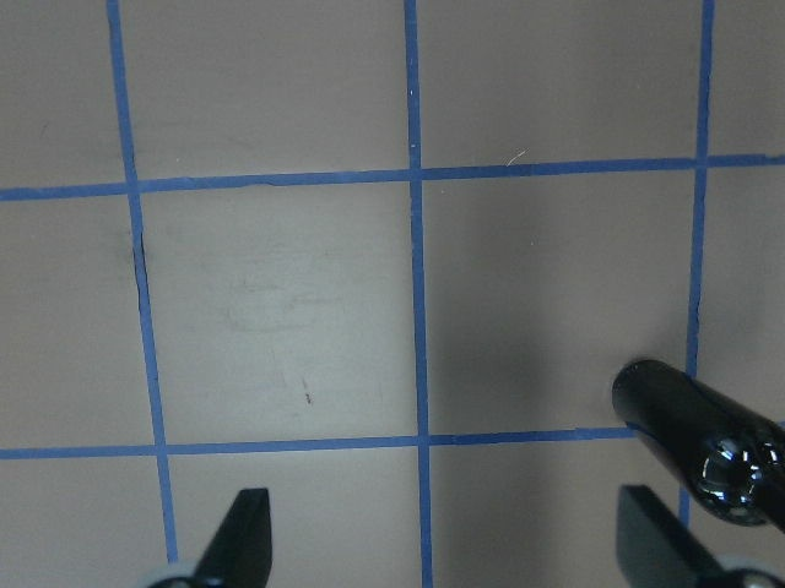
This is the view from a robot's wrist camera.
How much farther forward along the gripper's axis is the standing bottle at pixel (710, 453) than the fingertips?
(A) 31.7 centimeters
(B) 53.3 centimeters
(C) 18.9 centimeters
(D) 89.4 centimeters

C

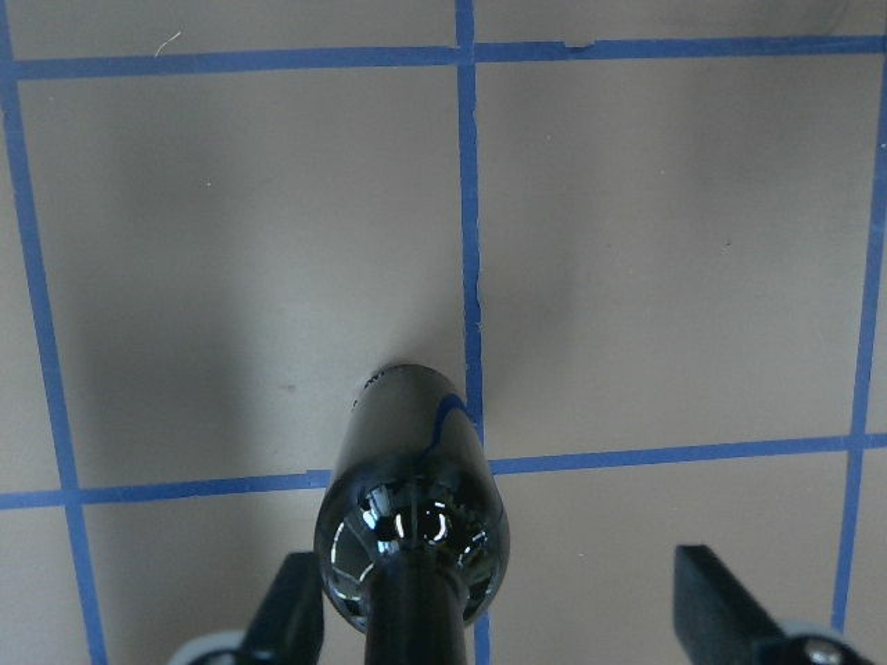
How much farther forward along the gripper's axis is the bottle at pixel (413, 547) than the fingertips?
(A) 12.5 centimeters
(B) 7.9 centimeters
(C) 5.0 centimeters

C

